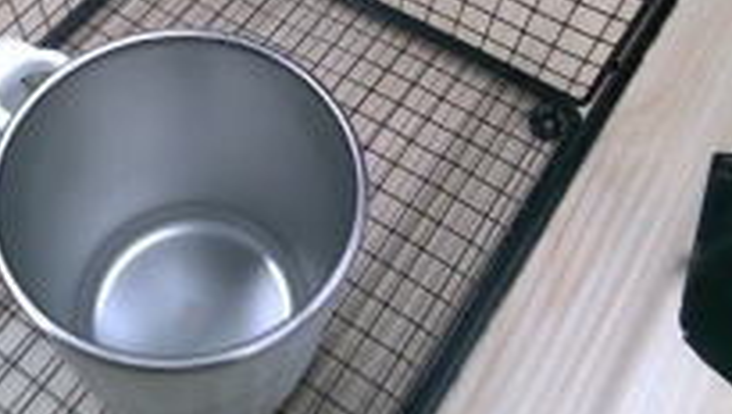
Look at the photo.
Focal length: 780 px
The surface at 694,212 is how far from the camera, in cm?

about 32.1 centimetres

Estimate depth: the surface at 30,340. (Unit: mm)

about 260 millimetres

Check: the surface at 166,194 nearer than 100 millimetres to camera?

no

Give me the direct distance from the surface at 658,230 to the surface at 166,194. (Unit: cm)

about 18.5 centimetres

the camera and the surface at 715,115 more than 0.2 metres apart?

yes

